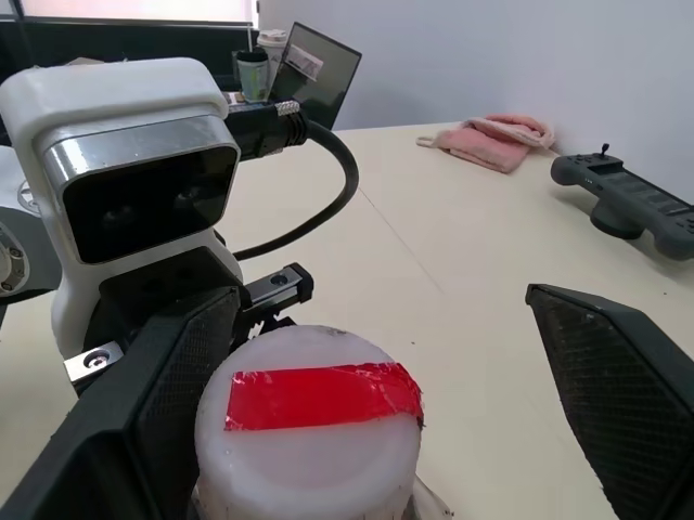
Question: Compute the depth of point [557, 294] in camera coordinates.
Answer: about 3.6 inches

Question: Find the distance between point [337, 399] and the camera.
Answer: about 3.0 inches

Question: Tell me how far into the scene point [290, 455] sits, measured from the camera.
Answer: about 2.7 inches

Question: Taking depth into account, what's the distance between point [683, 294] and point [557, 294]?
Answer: about 19.4 inches

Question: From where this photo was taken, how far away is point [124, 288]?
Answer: about 5.0 inches

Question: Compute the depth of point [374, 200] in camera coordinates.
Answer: about 22.1 inches

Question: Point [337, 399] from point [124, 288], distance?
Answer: about 3.3 inches

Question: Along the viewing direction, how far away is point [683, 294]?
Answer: about 18.0 inches

